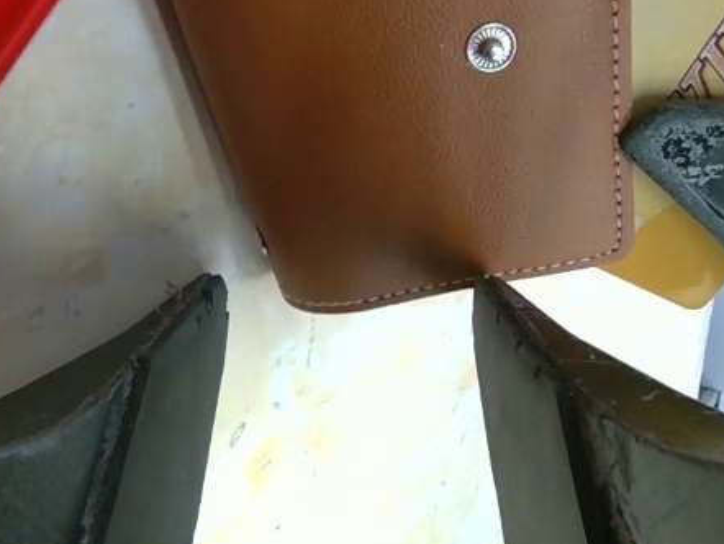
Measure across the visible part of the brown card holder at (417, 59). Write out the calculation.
Real size ≈ 7.8 cm
Edges: (194, 59), (626, 59)
Apparent size = 626 - 194 = 432 px
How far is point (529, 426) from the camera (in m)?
0.102
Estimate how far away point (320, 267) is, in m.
0.146
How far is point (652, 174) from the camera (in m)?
0.135
